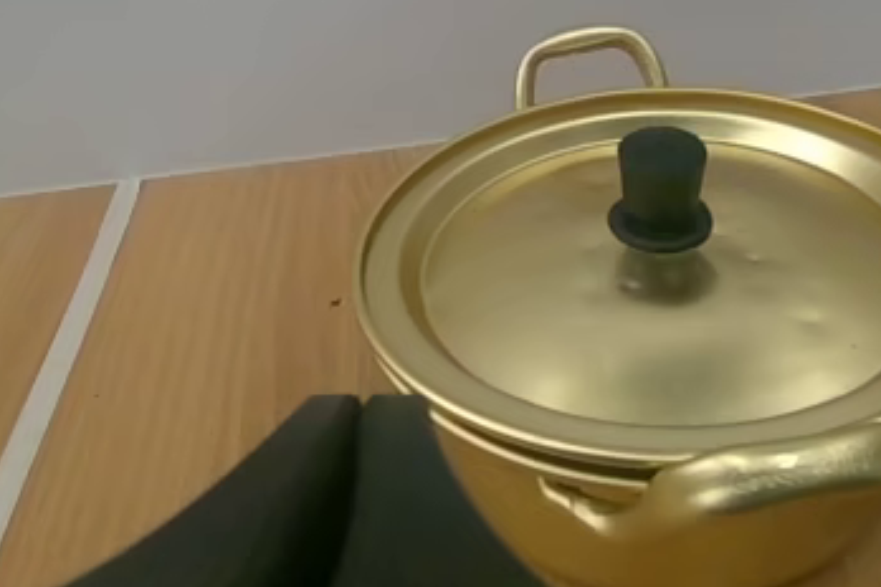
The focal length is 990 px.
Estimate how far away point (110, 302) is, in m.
0.40
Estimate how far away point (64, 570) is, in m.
0.28
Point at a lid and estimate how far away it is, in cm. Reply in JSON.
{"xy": [659, 274], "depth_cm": 25.0}
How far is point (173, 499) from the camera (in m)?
0.30
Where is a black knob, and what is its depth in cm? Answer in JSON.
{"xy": [664, 218], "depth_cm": 25.6}
